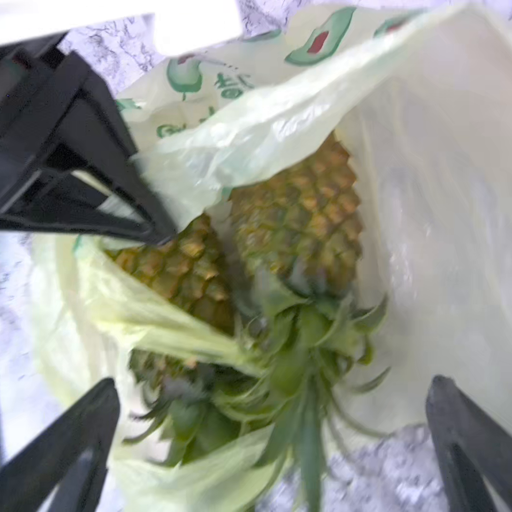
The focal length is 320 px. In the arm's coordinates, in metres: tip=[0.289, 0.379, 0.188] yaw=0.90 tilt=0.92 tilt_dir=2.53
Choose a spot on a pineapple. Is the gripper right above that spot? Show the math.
Pineapple: at (181, 267)
Going straight down, the gripper lands at: (293, 389)
Error right in the picture ~ -0.067 m
Error up in the picture ~ 0.065 m
Picture right, in the arm's axes = (cos(yaw), sin(yaw)) = (cos(0.90), sin(0.90)) = (0.622, 0.783)
Picture up, in the arm's axes = (-sin(yaw), cos(yaw)) = (-0.783, 0.622)
Move = error right * picture right + error up * picture up = -0.067 * (0.622, 0.783) + 0.065 * (-0.783, 0.622) = (-0.093, -0.012) m
New position = tip + move = (0.289, 0.379) + (-0.093, -0.012) = (0.196, 0.367) m
Length of the move = sqrt((-0.093)**2 + (-0.012)**2) = 0.094 m
Lined up (within 0.02 m)? 0.094 >= 0.02, so no
